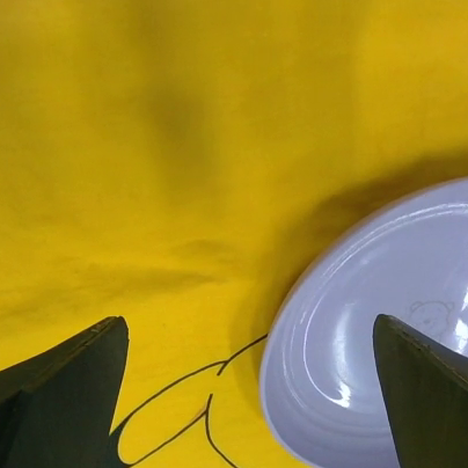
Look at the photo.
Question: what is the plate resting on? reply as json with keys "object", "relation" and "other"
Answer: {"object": "plate", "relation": "on", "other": "yellow cloth"}

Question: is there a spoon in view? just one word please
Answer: no

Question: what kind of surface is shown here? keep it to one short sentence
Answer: it's a yellow fabric surface with some black line drawing on it.

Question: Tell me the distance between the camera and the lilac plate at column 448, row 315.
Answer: About 0.255 m from the camera.

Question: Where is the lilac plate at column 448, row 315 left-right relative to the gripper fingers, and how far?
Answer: Roughly 0.113 m to the right.

